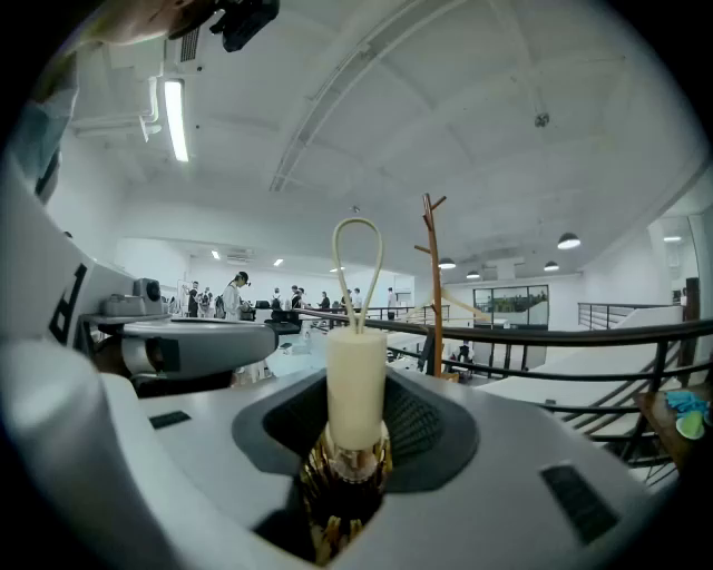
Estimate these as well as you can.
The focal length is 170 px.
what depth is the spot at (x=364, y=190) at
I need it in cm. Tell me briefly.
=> 321 cm or so.
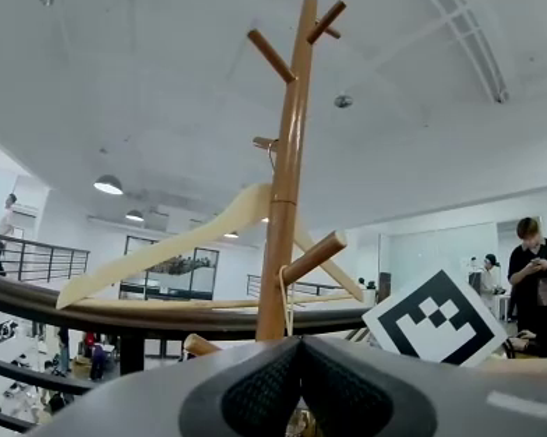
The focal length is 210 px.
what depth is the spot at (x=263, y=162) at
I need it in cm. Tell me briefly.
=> 438 cm or so.
